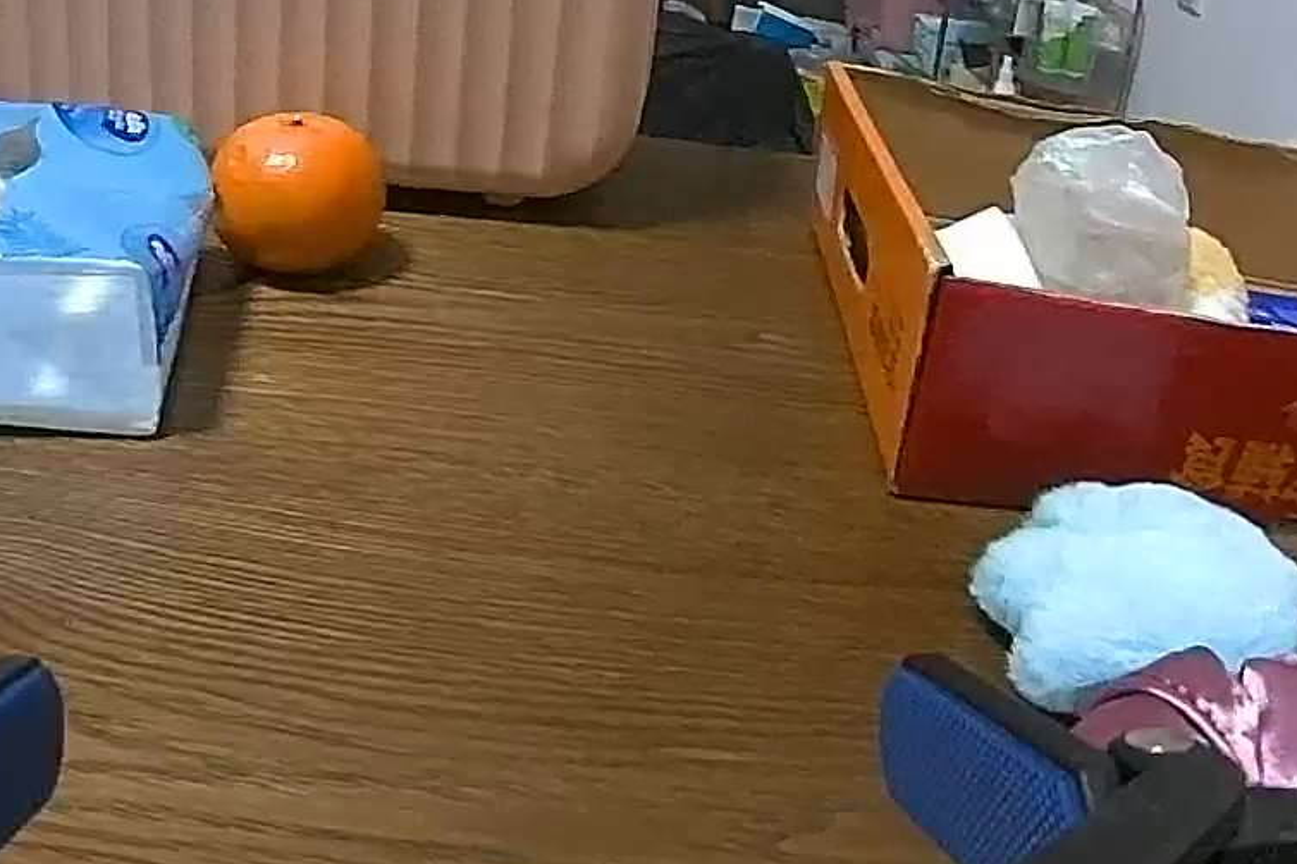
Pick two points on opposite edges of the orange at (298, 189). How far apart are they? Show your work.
Real span ~ 5.8 cm
Edges: (293, 112), (305, 273)
Apparent span = sqrt((305 - 293)**2 + (273 - 112)**2) = 161 px
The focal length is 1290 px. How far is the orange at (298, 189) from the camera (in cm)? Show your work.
Depth = focal length * real span / apparent span = 1290 * 5.8 / 161 = 46.5 cm
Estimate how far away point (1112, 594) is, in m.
0.27
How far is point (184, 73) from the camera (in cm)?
49.5
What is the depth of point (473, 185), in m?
0.51
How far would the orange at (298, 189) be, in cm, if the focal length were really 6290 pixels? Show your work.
Depth = focal length * real span / apparent span = 6290 * 5.8 / 161 = 226.6 cm
